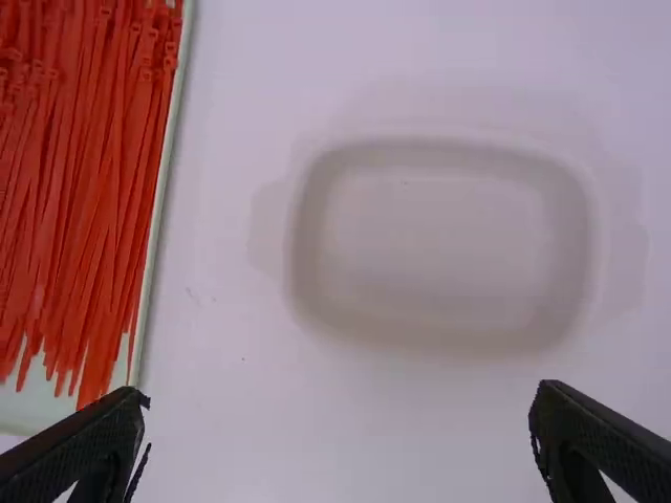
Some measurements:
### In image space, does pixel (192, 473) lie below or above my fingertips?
below

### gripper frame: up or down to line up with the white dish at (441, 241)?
down

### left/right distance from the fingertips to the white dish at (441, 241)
7.2 centimeters right

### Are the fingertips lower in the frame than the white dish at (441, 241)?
yes

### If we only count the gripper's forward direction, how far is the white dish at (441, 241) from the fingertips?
approx. 19.3 centimeters

